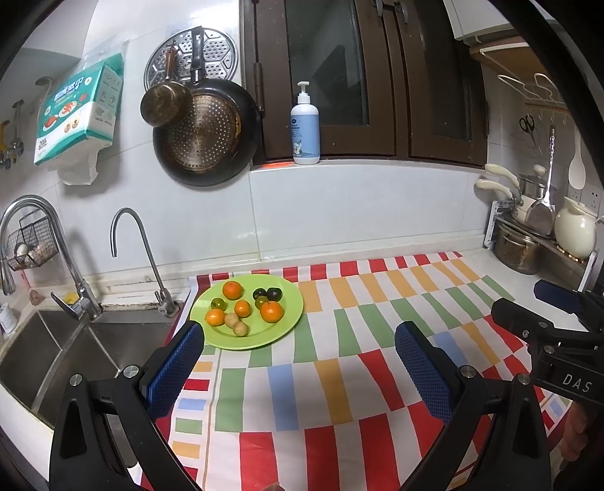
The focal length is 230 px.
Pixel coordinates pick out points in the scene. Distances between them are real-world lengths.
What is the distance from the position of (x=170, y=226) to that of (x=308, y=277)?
0.34 metres

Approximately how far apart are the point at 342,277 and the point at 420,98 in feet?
1.74

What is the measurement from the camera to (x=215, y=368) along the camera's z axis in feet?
1.03

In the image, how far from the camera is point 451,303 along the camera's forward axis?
397mm

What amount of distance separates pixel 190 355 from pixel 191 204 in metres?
0.44

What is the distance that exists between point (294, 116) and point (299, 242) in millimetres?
282

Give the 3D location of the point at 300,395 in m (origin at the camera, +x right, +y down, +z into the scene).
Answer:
(0.002, 0.184, 0.269)

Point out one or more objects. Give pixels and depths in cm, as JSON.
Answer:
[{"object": "smooth green plate", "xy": [291, 321], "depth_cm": 38.2}]

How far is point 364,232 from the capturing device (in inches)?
21.36

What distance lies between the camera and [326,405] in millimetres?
252

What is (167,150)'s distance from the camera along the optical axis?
36.0cm

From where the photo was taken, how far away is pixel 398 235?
0.56m

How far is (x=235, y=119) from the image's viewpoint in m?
0.35

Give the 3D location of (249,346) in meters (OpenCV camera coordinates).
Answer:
(-0.075, 0.138, 0.330)

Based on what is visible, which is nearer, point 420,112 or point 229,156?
point 229,156

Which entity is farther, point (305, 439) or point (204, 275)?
point (204, 275)

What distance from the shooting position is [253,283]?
497mm
